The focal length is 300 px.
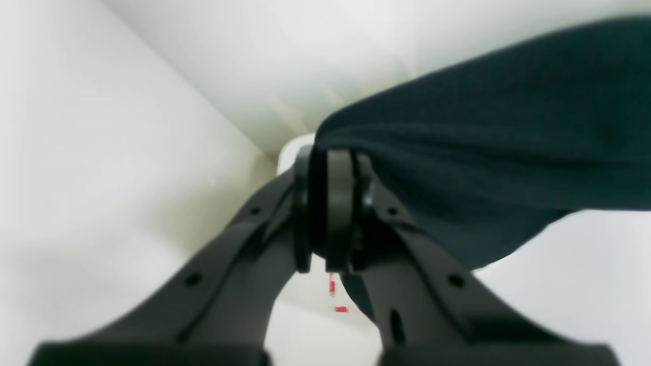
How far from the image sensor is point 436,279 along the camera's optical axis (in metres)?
0.06

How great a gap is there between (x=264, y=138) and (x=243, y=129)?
0.06 m

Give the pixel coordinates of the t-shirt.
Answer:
(493, 135)

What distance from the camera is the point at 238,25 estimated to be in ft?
1.69

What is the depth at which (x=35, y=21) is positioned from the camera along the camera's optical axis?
41.3cm

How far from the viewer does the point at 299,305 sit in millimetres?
504

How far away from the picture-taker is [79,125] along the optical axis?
0.44 meters

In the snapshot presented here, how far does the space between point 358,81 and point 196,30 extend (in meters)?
0.31

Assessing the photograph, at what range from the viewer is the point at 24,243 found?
37.2 centimetres

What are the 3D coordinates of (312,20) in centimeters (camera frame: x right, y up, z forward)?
(-2.1, 27.4, 50.0)

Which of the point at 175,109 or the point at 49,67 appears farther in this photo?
the point at 175,109

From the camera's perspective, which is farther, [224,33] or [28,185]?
[224,33]

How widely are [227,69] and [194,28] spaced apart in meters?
0.09

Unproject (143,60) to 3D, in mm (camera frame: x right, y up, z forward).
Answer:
(-329, 221, 536)

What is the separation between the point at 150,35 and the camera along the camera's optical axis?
0.54 meters

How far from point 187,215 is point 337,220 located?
0.55 m

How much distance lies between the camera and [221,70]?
59.3cm
